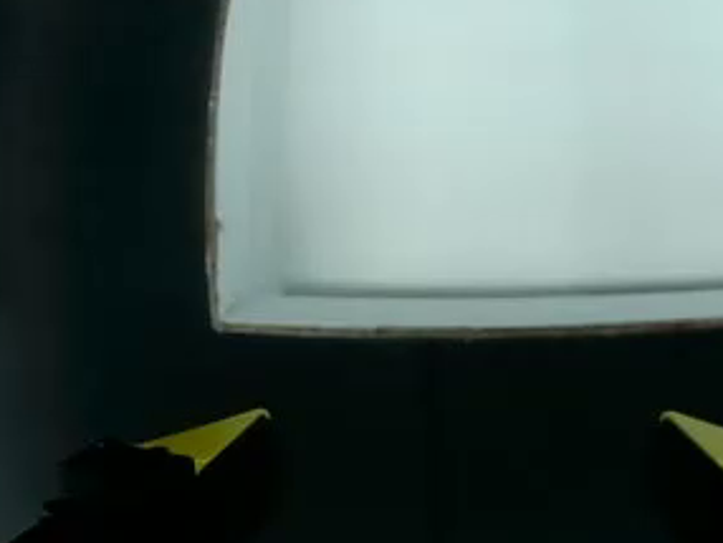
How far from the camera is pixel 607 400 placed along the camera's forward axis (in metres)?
0.330

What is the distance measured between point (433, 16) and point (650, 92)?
6.27 inches

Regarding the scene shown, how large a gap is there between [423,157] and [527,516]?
10.52 inches

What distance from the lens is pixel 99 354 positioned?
1.348 feet

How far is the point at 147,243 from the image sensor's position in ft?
1.282

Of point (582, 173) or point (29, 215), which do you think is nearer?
point (582, 173)

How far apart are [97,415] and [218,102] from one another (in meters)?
0.309

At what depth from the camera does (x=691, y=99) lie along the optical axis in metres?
0.300

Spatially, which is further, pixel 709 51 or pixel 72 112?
pixel 72 112

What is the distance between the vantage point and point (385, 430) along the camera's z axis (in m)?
0.364

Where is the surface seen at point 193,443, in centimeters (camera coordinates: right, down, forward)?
(-3.4, 3.3, 9.7)

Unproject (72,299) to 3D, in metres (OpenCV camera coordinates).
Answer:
(-0.252, 0.029, 0.413)

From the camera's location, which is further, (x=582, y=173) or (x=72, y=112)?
(x=72, y=112)

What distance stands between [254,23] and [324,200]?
0.126 meters

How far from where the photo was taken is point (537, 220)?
0.329 m

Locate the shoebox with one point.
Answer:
(544,309)

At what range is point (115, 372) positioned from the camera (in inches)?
16.09

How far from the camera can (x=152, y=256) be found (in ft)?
1.282
